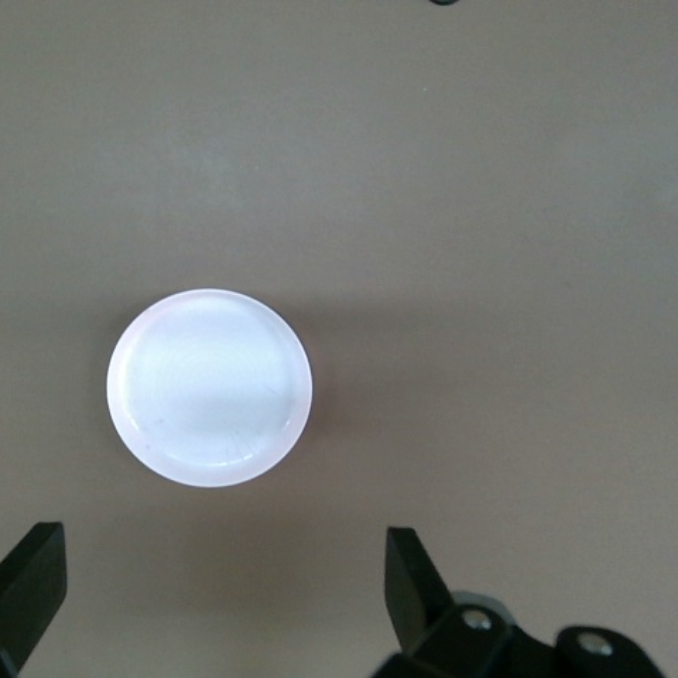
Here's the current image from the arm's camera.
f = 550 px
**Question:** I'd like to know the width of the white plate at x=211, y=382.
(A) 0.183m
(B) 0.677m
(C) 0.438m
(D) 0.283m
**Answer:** A

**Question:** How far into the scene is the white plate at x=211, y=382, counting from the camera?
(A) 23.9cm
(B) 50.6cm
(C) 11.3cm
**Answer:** B

